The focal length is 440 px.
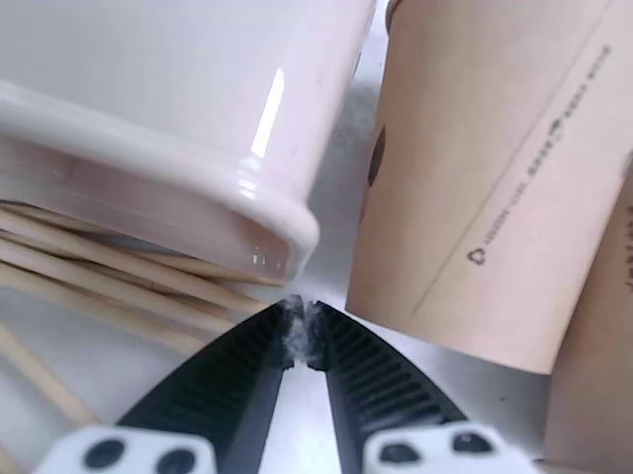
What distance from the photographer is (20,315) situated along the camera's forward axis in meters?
0.150

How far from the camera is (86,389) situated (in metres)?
0.147

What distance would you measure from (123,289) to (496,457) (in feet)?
0.412

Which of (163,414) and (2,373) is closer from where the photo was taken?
(163,414)

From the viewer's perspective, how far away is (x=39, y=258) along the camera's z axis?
0.151 metres

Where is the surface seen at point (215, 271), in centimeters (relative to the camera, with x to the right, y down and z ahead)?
(-3.9, 1.2, 15.8)

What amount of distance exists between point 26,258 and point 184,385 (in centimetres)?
9.4

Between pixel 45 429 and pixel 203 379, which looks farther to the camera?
pixel 45 429

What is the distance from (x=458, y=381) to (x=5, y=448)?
15.5 cm

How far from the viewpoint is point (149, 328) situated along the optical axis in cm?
15.0

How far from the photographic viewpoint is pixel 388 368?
101 mm

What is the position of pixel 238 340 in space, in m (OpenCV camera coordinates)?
(-0.022, 0.025, 0.110)

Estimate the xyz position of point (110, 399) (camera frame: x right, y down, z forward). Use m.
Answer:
(-0.071, 0.053, 0.147)

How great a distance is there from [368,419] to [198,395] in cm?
3.4

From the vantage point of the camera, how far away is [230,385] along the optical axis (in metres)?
0.094

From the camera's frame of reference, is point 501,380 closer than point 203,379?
No

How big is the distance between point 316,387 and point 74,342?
0.275ft

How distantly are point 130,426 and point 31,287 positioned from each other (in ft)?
0.312

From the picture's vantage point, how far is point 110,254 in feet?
0.500

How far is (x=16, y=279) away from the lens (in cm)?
15.0

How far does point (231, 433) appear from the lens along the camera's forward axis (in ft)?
0.270
